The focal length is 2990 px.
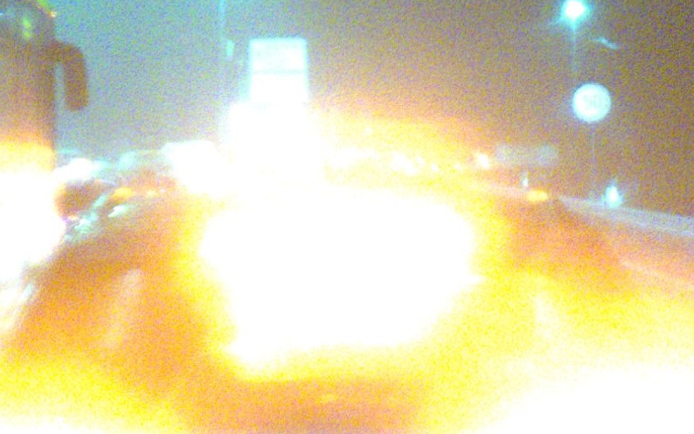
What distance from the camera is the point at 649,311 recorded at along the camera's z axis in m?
5.80

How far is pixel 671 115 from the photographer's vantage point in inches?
2497

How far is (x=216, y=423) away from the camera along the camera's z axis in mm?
5562

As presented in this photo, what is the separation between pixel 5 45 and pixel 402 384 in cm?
1331

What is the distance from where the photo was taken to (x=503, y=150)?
552 centimetres

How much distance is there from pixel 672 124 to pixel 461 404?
58296 mm

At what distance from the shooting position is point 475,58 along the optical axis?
5377mm

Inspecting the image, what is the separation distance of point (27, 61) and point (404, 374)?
49.3ft

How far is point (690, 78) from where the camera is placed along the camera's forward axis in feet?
208

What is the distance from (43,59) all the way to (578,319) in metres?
15.9

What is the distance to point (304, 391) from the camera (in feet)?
18.2

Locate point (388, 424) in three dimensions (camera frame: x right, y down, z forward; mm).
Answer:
(75, 375, 5452)

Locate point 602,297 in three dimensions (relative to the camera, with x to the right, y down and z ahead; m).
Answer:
(0.49, 0.15, 5.76)

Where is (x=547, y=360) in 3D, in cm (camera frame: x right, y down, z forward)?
(36, 26, 542)

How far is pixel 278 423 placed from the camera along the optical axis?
18.0 ft

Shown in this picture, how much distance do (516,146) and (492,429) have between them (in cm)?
56

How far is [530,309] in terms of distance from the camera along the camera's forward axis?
565 cm

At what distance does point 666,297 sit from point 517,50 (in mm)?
610
